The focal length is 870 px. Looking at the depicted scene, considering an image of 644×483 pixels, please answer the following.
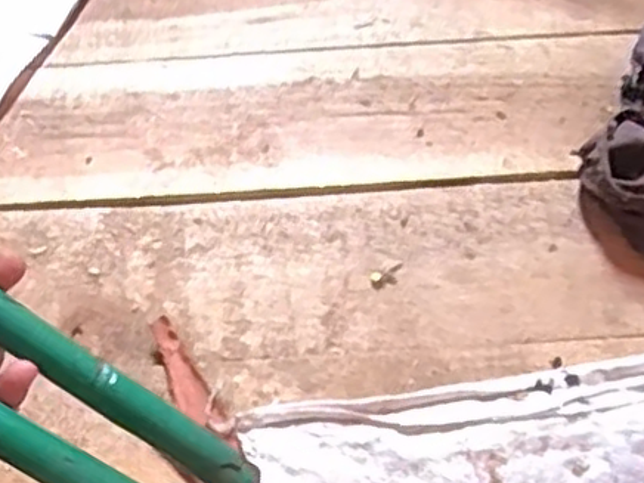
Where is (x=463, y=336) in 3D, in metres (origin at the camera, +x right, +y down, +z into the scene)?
(0.103, 0.070, 0.654)

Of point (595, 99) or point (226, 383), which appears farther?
point (595, 99)

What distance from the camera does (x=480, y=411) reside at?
24.28 inches

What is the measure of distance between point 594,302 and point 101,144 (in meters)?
0.402

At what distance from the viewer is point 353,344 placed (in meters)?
0.641

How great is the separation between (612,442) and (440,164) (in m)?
0.246

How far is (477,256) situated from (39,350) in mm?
415

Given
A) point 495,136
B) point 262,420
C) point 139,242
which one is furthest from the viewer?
point 495,136

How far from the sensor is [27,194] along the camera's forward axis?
2.206 feet

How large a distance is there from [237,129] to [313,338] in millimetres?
189

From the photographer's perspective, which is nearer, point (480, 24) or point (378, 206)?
point (378, 206)

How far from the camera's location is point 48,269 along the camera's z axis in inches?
25.38

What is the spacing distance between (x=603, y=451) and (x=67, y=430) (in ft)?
1.224

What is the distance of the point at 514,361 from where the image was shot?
0.651 metres

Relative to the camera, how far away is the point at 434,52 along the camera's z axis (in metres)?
0.762

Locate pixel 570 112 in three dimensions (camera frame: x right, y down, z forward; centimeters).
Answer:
(20.1, -10.4, 74.3)

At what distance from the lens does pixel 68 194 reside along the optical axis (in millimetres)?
676

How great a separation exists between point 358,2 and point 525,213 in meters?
0.237

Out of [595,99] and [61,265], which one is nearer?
[61,265]

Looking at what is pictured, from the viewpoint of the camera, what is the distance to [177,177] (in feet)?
2.259

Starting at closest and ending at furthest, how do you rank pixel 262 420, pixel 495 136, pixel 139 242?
1. pixel 262 420
2. pixel 139 242
3. pixel 495 136

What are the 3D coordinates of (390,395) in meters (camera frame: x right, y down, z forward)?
(0.048, 0.108, 0.613)

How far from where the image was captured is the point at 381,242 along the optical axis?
0.681 m
